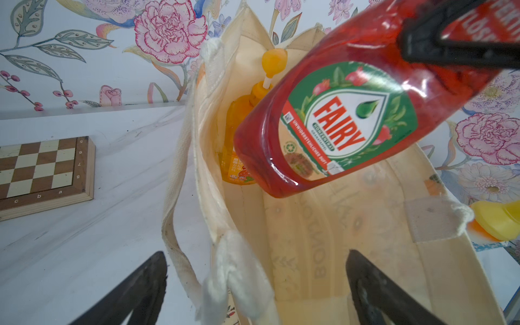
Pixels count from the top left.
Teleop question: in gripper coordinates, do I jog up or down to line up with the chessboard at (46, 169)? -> Down.
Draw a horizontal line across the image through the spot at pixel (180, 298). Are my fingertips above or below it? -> Above.
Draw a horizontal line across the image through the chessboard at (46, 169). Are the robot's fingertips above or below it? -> Below.
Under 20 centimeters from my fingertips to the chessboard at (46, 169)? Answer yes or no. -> No.
